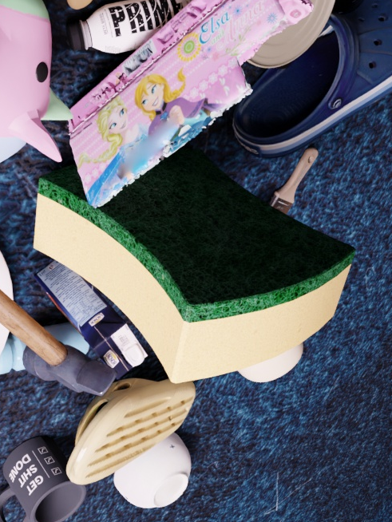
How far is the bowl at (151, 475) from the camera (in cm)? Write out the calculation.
Edge pixels: (121, 495), (188, 451)
Physical size ≈ 11.3 cm
Apparent size = √((188 − 121)² + (495 − 451)²) = 80 px
Focal length ≈ 730 px
Distance from the camera = focal length × physical size / apparent size = 730 × 11.3 / 80 = 103.1 cm
